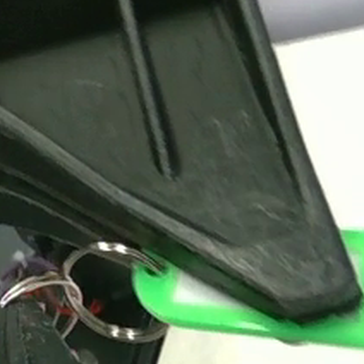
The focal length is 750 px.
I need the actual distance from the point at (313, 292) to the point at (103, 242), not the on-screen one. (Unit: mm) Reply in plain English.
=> Straight-line distance, the point at (313, 292) to the point at (103, 242): 45 millimetres.
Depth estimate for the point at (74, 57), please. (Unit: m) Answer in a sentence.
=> The point at (74, 57) sits 0.160 metres from the camera.
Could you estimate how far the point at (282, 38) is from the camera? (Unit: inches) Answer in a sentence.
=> The depth of the point at (282, 38) is 28.7 inches.
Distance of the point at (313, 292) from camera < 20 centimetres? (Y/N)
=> Y.
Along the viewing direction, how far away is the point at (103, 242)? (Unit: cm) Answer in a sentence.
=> The z-distance from the camera to the point at (103, 242) is 15.0 centimetres.
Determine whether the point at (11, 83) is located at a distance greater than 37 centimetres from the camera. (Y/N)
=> N.
